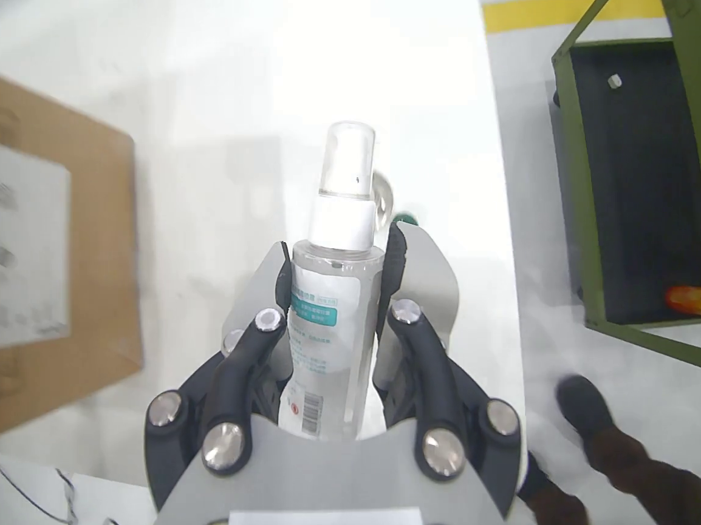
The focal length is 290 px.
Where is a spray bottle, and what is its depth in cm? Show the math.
Position in the image: (336, 267)
Opposite edges: (293, 276), (380, 285)
Size in the image = √((380 − 293)² + (285 − 276)²) = 87 px
True size ≈ 3.2 cm
Depth = focal length × true size / size in the image = 290 × 3.2 / 87 = 10.7 cm
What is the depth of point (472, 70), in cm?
22.3
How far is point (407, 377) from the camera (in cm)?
7.6
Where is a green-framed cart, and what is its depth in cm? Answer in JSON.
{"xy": [644, 123], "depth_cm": 61.9}
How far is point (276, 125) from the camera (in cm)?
25.7
